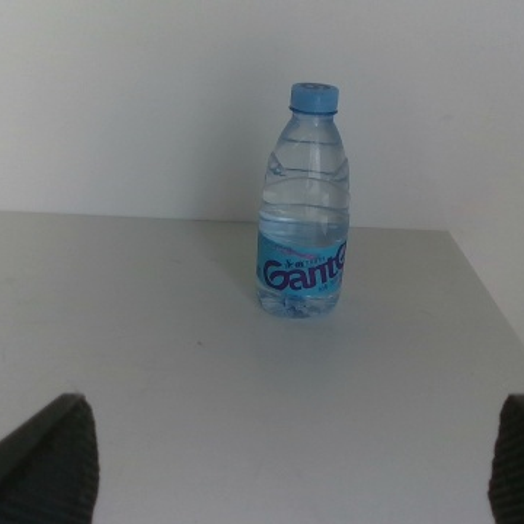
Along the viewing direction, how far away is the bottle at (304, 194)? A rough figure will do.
47 centimetres or so.

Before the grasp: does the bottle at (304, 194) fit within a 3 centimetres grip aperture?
No

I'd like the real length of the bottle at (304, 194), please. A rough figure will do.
17 centimetres.

